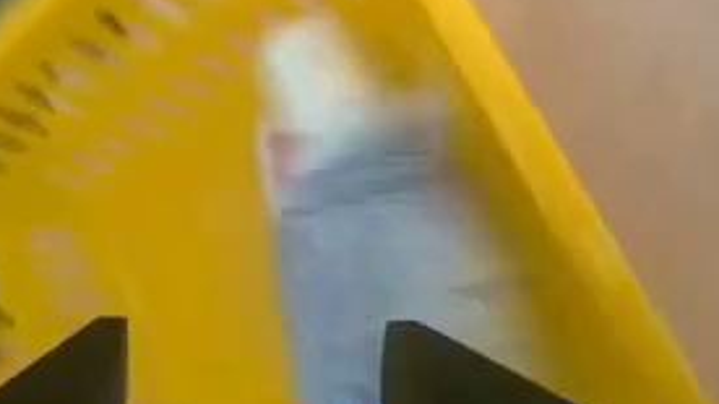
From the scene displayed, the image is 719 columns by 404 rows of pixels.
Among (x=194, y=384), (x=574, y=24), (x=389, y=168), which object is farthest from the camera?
(x=194, y=384)

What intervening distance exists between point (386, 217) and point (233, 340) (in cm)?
5.5

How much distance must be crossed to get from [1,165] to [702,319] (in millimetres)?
122

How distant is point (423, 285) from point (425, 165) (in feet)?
0.057

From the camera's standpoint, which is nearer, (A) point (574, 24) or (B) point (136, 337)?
(A) point (574, 24)

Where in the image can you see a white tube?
[368,332]

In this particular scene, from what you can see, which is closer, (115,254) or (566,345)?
(566,345)

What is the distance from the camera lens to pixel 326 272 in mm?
130

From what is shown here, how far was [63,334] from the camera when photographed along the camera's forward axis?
16.2 centimetres

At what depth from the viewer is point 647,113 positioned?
0.146 m

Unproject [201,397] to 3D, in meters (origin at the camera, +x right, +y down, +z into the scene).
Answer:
(-0.032, 0.040, 0.170)

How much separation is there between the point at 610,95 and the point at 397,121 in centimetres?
4.2

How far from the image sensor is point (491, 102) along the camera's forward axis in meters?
0.101

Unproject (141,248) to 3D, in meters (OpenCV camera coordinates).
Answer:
(-0.046, 0.010, 0.172)

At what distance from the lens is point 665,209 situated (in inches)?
5.74

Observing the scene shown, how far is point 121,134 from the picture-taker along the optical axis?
15.7cm

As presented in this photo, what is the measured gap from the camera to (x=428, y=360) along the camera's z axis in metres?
0.095

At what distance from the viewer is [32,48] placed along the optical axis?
0.126 meters
